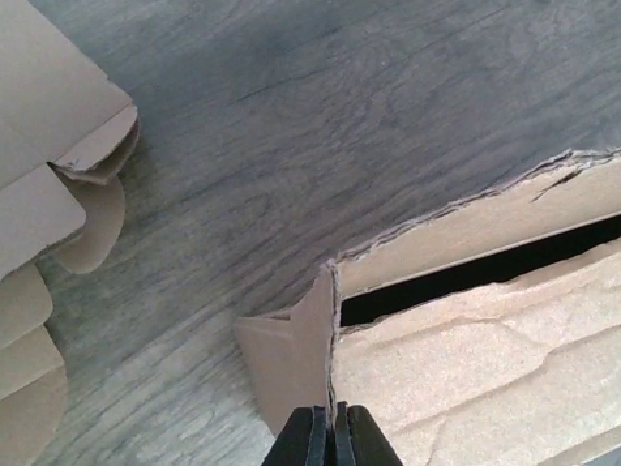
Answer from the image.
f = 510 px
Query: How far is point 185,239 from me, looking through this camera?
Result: 31.6cm.
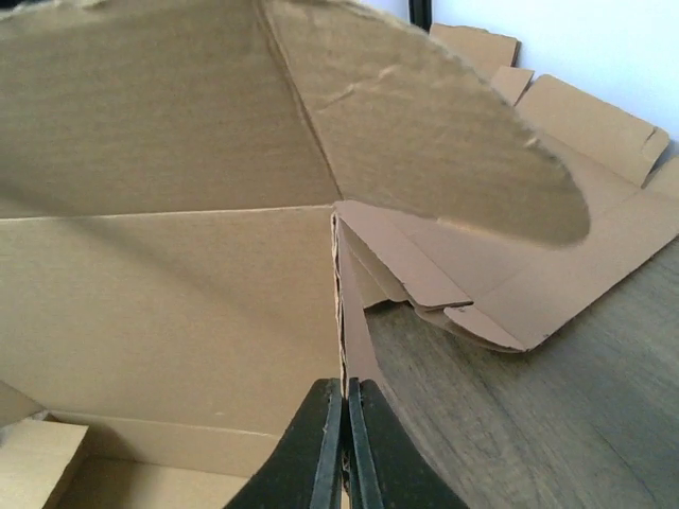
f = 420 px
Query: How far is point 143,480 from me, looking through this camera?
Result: 29.9cm.
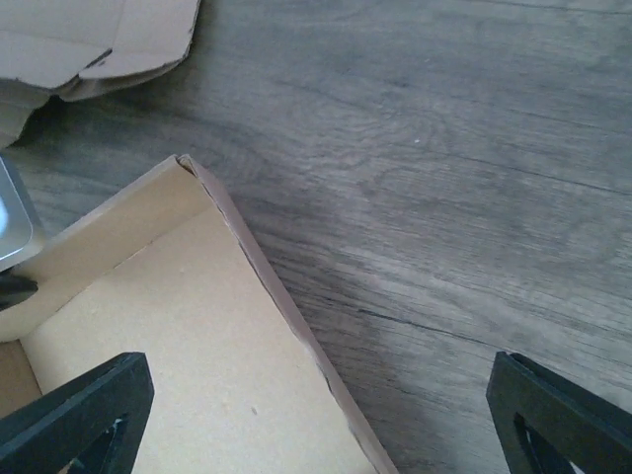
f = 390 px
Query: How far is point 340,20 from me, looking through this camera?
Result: 28.2cm.
